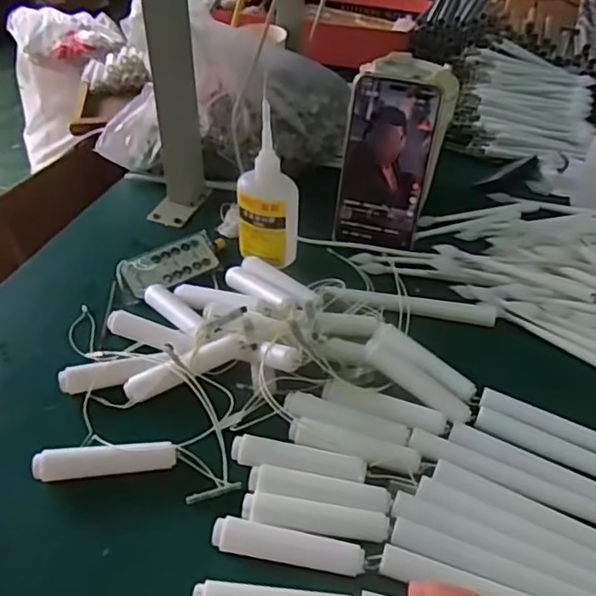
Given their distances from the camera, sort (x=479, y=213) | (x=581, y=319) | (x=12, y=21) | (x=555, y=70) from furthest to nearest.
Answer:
1. (x=12, y=21)
2. (x=555, y=70)
3. (x=479, y=213)
4. (x=581, y=319)

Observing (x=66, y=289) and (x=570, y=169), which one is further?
(x=570, y=169)

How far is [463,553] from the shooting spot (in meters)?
0.36

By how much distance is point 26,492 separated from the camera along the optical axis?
1.275 feet

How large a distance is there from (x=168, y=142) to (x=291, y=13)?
34.4cm

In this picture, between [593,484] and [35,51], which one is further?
[35,51]

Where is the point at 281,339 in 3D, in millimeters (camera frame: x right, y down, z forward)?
(-12, 31, 443)

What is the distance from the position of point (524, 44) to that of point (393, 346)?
0.63 metres

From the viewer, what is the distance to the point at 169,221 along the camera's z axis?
0.62 metres

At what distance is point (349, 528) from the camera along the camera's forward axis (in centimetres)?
36.5

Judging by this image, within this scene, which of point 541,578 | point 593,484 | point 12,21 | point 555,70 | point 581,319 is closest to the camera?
point 541,578

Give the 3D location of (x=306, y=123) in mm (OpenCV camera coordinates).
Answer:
(9, -196, 666)

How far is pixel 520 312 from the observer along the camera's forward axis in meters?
0.51

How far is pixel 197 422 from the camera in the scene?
428 millimetres

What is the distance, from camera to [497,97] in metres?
0.77

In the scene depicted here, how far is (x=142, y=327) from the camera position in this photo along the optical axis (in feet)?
1.58

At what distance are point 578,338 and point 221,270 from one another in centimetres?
31.7

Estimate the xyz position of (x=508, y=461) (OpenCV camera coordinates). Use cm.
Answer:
(14.5, 11.3, 40.7)

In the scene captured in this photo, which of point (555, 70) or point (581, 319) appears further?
point (555, 70)

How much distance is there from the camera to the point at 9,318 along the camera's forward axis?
50.3 centimetres

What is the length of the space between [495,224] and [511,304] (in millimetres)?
126

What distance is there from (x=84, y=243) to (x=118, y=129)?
144 millimetres

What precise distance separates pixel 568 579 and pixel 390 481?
117mm
